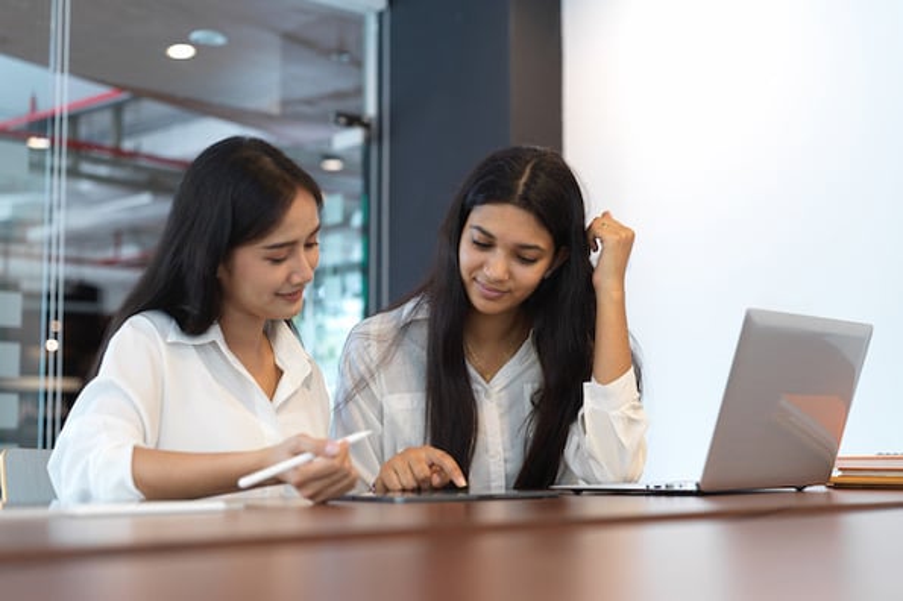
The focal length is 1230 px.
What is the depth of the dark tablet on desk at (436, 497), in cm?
140.3
